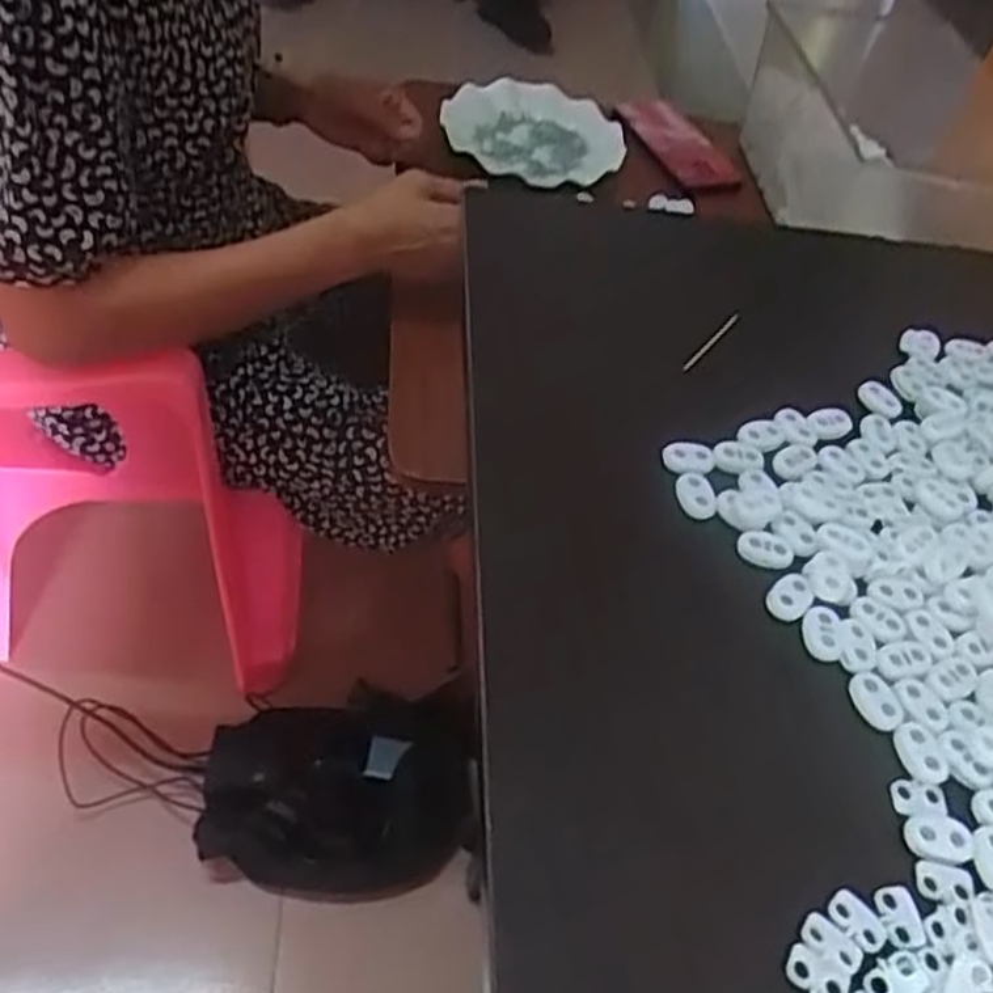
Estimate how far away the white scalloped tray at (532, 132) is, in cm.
99.8
